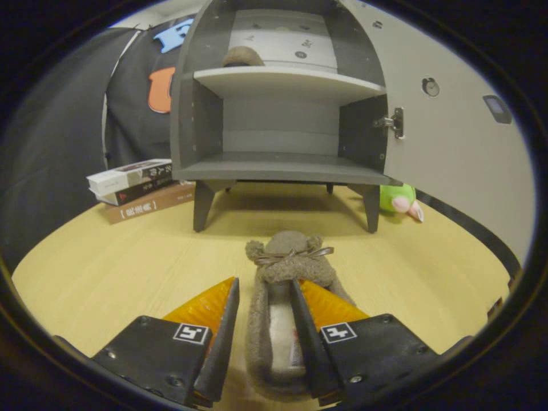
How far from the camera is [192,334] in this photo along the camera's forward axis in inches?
2.34

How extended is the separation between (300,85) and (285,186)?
0.37m

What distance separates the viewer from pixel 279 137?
489 millimetres

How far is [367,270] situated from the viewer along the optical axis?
24.3cm

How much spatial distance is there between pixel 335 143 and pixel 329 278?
1.522ft

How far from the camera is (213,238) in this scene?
324 millimetres

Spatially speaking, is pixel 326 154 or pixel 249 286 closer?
pixel 249 286

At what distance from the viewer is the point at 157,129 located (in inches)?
24.68

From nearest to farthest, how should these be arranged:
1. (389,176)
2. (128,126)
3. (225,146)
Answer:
(389,176)
(225,146)
(128,126)

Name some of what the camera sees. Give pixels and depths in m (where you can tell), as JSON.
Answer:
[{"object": "shoe cabinet", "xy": [285, 165], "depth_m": 0.300}, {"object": "wooden table", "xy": [119, 268], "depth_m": 0.209}, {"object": "green plush toy", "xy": [398, 200], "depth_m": 0.381}, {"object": "fuzzy grey-brown slipper", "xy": [290, 257]}]

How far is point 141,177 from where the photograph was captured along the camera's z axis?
37.8 cm

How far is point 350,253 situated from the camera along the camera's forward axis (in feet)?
0.93

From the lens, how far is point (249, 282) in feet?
0.74

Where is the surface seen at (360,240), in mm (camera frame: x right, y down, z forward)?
(163, 73, 320)

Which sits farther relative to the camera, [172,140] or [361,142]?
[361,142]

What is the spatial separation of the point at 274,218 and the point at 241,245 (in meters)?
0.12

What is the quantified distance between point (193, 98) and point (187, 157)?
129 mm

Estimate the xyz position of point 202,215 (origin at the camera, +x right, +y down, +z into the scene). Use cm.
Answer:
(-13.7, 2.1, 33.9)
